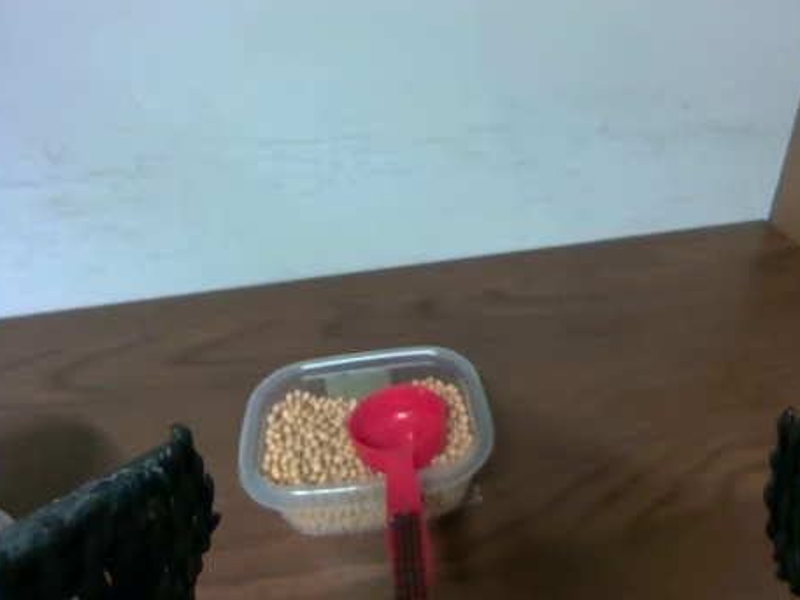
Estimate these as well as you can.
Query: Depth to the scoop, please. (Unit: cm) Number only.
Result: 39.7
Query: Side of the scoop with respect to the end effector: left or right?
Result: left
